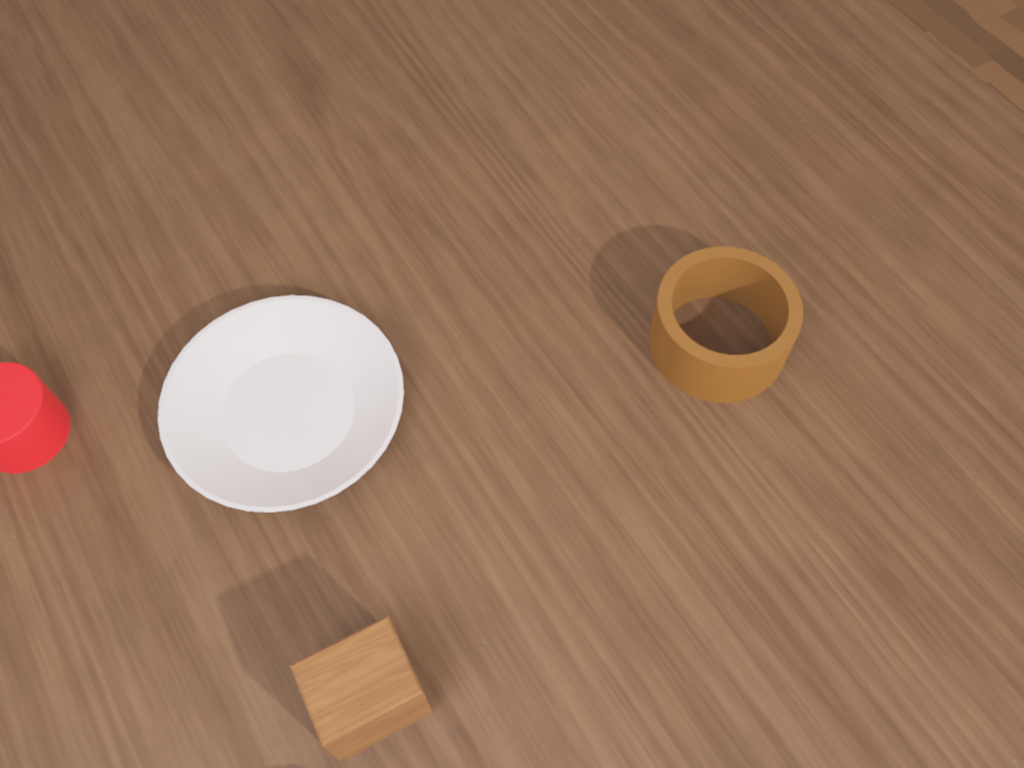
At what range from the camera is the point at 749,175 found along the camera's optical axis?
0.738m

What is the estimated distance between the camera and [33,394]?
0.602 metres

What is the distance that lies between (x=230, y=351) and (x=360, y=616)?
0.205 meters

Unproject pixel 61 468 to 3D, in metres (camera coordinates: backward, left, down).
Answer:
(-0.625, 0.294, 0.055)

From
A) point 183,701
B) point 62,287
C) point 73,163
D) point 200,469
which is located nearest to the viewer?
point 183,701

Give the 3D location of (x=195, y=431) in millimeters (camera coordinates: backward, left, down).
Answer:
(-624, 206, 31)

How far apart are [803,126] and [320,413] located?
0.441 m

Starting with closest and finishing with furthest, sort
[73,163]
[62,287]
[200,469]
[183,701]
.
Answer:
[183,701] → [200,469] → [62,287] → [73,163]

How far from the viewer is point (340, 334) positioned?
0.656m

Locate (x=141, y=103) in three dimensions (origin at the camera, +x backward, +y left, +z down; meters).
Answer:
(-0.780, 0.301, -0.228)

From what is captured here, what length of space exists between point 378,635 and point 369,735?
0.187 feet

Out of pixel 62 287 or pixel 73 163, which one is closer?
pixel 62 287

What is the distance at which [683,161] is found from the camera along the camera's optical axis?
745mm

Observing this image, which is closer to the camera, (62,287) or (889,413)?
(889,413)

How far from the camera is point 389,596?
1.912 ft

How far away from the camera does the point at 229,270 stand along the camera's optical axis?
699mm

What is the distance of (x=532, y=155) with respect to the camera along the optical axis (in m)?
0.749

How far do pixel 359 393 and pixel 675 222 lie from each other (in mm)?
268

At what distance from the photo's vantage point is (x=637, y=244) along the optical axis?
70.8 cm

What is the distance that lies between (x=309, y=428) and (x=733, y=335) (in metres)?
0.297

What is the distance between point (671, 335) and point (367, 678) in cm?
28.0

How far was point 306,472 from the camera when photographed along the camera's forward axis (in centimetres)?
61.5
